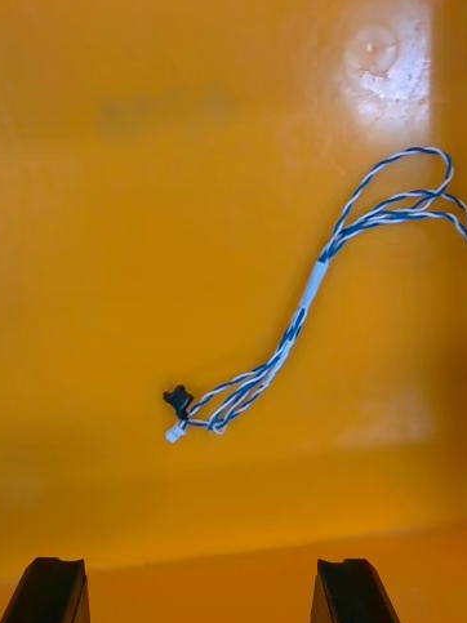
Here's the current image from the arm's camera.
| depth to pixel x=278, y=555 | 0.241 m |
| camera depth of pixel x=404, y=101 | 0.197 m |
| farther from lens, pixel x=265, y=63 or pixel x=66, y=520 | pixel x=66, y=520 |
